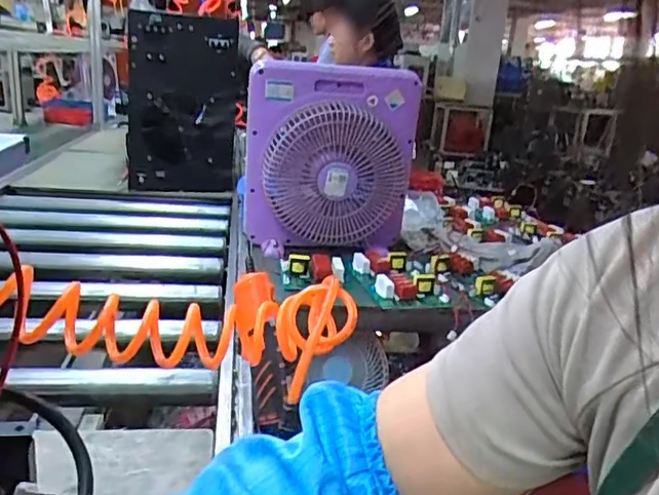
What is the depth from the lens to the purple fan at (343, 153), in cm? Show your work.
Edge pixels: (332, 65), (332, 247)
Real span parallel to the image plane ≈ 34.7 cm
Apparent span = 247 − 65 = 182 px
Focal length ≈ 590 px
Depth = focal length × real span / apparent span = 590 × 34.7 / 182 = 112.5 cm
